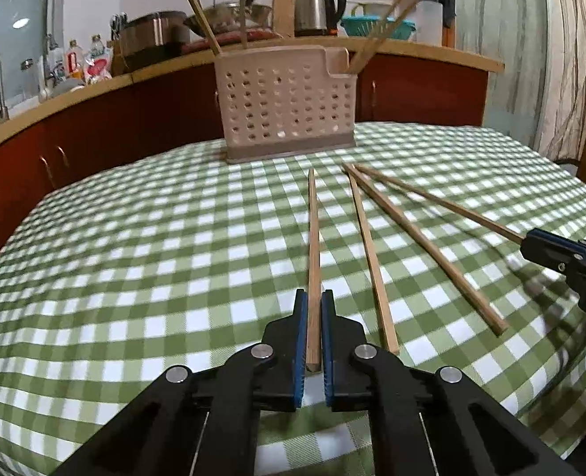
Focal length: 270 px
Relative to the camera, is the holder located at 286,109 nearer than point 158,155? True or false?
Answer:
True
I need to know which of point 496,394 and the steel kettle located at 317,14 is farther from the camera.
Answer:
steel kettle located at 317,14
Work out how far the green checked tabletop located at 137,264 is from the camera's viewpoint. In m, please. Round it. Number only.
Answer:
0.20
